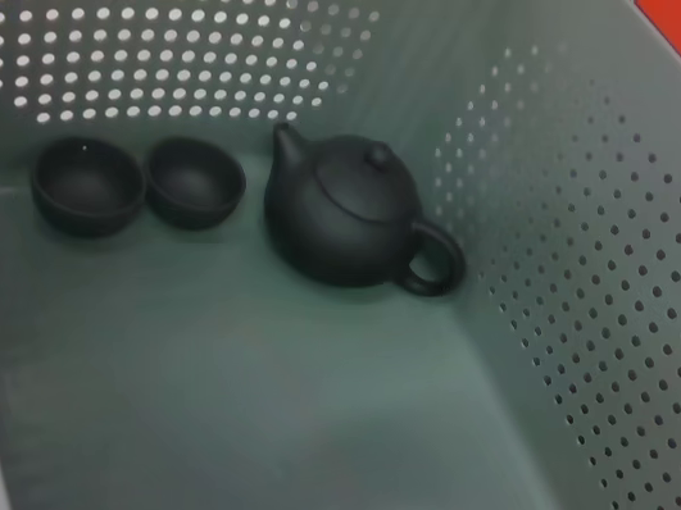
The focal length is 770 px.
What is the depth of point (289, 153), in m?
0.375
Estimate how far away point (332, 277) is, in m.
0.375
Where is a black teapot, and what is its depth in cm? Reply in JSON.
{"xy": [346, 223], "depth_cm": 36.0}
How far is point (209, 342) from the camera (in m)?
0.355
